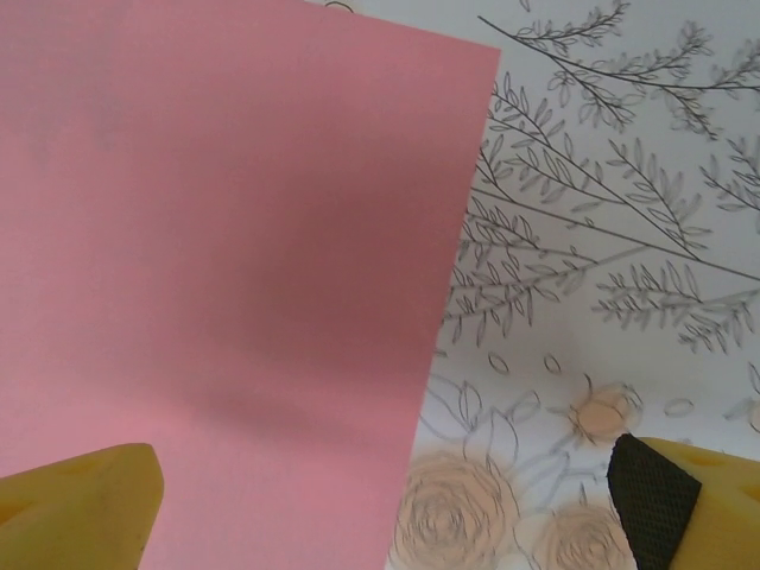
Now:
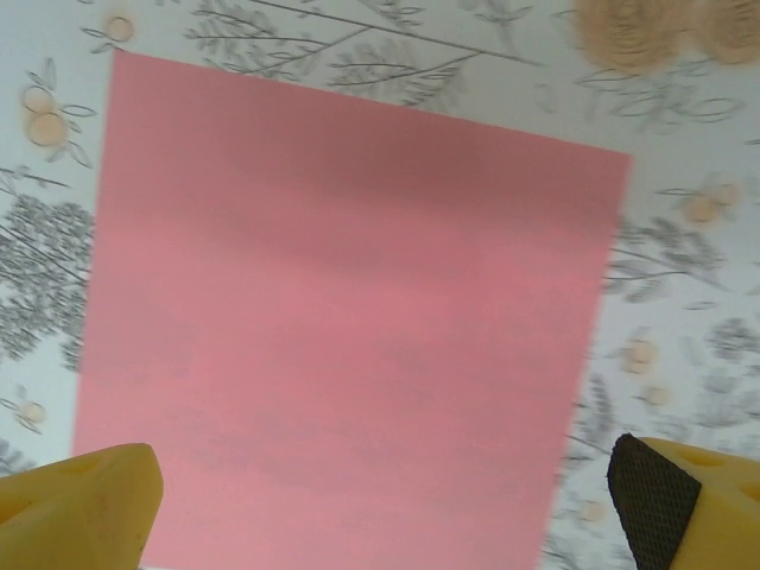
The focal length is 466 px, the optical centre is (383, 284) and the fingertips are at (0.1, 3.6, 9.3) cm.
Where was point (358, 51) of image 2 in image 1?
[632, 272]
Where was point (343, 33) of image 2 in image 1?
[617, 250]
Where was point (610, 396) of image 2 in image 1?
out of view
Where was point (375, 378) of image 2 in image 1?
out of view
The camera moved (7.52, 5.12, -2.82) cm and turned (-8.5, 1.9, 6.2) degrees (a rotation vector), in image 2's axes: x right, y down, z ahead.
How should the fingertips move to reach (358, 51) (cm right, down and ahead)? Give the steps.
Same point in image 1: (632, 272)
Lens distortion: small
Corrected for the turn = (632, 272) rotated by (8.5, -1.9, -6.2) degrees = (611, 177)
Shift in x = 611 - 358 = 253 px
Pixels from centre = 611 - 383 = 228 px
Depth = (focal length × move right - pixels from centre × move ahead) / shift = (466 × 7.52 - 228 × (-2.82)) / 253 = (3504.32 - (-642.96)) / 253 = 4147.28 / 253 = 16.4 cm
Right of the camera = (x - centre x) × depth / focal length = (358 - 383) × 16.4 / 466 = -0.9 cm
Down from the camera = (y - centre y) × depth / focal length = (51 - 284) × 16.4 / 466 = -8.2 cm
Offset = (right, down, depth) - fingertips = (-0.9, -8.2, 16.4) - (0.1, 3.6, 9.3) = (-1.0, -11.8, 7.1) cm
Would closing now pinch that exact spot? no
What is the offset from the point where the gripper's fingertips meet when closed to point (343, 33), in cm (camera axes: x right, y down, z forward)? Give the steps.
Same point in image 1: (617, 250)
Lens distortion: small
Corrected for the turn = (617, 250) rotated by (8.5, -1.9, -6.2) degrees = (595, 156)
Shift in x = 595 - 343 = 252 px
Pixels from centre = 595 - 383 = 212 px
Depth = (focal length × move right - pixels from centre × move ahead) / shift = (466 × 7.52 - 212 × (-2.82)) / 252 = (3504.32 - (-597.84)) / 252 = 4102.16 / 252 = 16.3 cm
Right of the camera = (x - centre x) × depth / focal length = (343 - 383) × 16.3 / 466 = -1.4 cm
Down from the camera = (y - centre y) × depth / focal length = (33 - 284) × 16.3 / 466 = -8.8 cm
Offset = (right, down, depth) - fingertips = (-1.4, -8.8, 16.3) - (0.1, 3.6, 9.3) = (-1.5, -12.4, 7.0) cm
Would closing now pinch that exact spot? no
